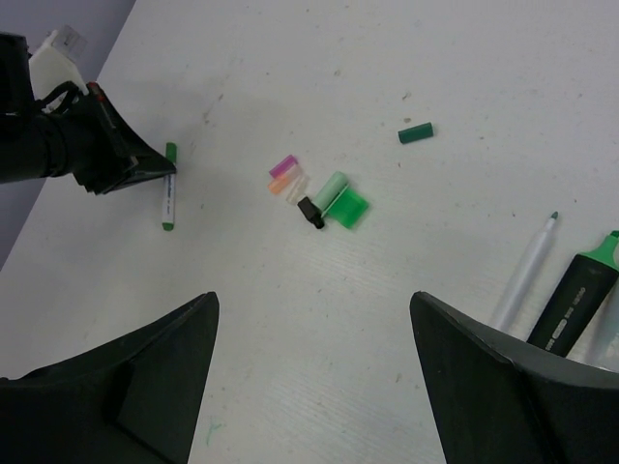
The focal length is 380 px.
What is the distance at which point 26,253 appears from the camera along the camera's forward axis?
578 millimetres

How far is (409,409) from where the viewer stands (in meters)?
0.29

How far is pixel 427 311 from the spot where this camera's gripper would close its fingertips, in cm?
4.5

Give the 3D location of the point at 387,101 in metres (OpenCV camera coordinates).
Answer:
(0.070, -0.137, 0.378)

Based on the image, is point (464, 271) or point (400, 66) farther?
point (400, 66)

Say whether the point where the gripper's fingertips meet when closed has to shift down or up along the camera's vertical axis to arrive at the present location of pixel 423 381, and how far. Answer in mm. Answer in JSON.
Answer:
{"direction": "down", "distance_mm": 92}

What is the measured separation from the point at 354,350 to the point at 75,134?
323mm

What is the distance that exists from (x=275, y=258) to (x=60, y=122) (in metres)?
0.23

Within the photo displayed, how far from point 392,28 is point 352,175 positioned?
0.17 metres

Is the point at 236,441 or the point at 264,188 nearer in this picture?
the point at 236,441

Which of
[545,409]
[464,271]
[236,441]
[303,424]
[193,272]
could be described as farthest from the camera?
[193,272]

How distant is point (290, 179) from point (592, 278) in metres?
0.27

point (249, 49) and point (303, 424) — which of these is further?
point (249, 49)

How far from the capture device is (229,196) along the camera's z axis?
0.43 m

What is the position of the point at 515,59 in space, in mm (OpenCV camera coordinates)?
(176, -158, 332)

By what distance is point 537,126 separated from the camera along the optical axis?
30.8cm

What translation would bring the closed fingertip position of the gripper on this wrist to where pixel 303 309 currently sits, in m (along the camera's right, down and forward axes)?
(-0.011, 0.048, 0.202)

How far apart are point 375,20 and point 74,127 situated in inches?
12.90

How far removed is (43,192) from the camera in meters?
0.61

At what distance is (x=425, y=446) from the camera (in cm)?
27.7

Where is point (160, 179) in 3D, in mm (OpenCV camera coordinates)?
(-204, -76, 491)

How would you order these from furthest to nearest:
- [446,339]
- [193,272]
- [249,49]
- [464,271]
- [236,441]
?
[249,49]
[193,272]
[236,441]
[464,271]
[446,339]

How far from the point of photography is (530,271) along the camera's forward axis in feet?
0.92

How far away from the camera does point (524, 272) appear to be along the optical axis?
0.28 m

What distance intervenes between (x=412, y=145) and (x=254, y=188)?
173mm

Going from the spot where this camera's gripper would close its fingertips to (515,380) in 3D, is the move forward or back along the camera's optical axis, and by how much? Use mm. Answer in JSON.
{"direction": "back", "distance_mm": 78}

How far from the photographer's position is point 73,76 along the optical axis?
14.47 inches
